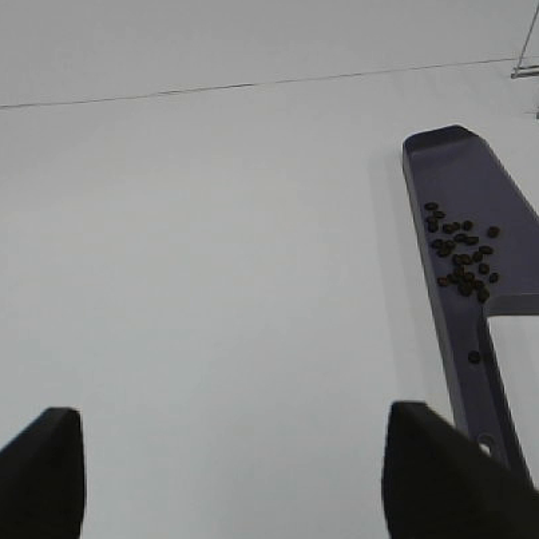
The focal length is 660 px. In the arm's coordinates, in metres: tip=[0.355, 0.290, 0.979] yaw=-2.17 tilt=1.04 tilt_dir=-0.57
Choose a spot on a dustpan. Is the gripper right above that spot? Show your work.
Dustpan: at (480, 242)
Going straight down, the gripper lands: below the picture
Gap right in the picture: about 0.170 m
Gap up in the picture: about 0.262 m
Picture right, in the arm's axes = (cos(yaw), sin(yaw)) = (cos(-2.17), sin(-2.17)) = (-0.564, -0.826)
Picture up, in the arm's axes = (-sin(yaw), cos(yaw)) = (0.826, -0.564)
Move = gap right * picture right + gap up * picture up = 0.170 * (-0.564, -0.826) + 0.262 * (0.826, -0.564) = (0.121, -0.288) m
Goal = tip + move = (0.355, 0.290) + (0.121, -0.288) = (0.476, 0.002) m
Distance to move = sqrt(0.121^2 + (-0.288)^2) = 0.312 m
Lined up (within 0.02 m)? 0.312 >= 0.02, so no
